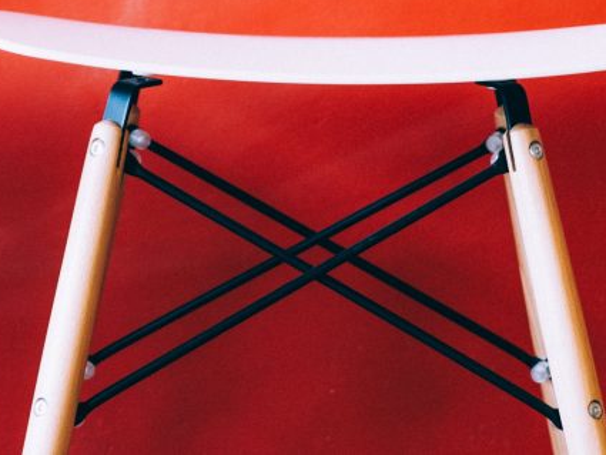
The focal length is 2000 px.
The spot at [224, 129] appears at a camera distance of 1.42 meters.
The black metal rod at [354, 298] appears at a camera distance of 1.21 meters.
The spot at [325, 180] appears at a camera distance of 1.42 meters.
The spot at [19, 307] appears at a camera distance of 1.43 meters.
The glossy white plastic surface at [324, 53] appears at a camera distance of 1.16 meters.
